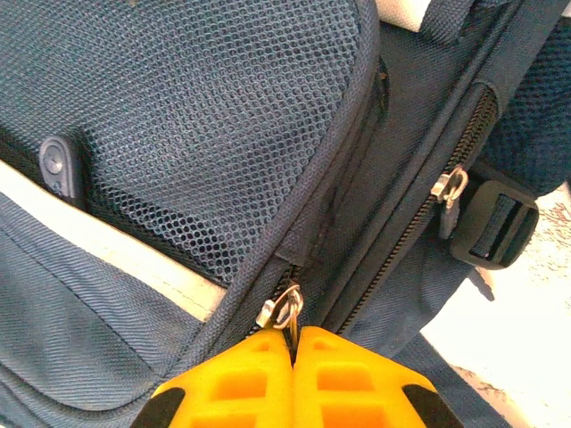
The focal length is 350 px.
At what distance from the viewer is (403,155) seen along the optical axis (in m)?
0.115

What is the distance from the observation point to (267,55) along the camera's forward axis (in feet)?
0.313

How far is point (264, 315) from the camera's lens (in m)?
0.089

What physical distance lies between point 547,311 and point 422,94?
0.497 feet

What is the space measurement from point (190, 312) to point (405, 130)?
88 mm

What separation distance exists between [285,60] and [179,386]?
8.2cm

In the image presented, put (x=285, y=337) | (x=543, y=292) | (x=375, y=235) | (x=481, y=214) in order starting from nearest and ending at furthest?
(x=285, y=337)
(x=375, y=235)
(x=481, y=214)
(x=543, y=292)

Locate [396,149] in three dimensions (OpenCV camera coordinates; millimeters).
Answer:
(36, -21, 115)

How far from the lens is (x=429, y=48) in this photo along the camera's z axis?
11.8 cm

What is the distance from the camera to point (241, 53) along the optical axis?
0.319ft

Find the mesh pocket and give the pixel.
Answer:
(206, 125)

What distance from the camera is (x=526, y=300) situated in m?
0.189

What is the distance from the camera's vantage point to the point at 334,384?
0.069 meters

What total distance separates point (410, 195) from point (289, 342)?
0.063 metres

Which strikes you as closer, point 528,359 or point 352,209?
point 352,209

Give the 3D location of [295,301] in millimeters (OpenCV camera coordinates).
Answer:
(2, 23, 90)

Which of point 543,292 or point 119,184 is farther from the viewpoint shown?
point 543,292

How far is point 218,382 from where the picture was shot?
6.7 cm
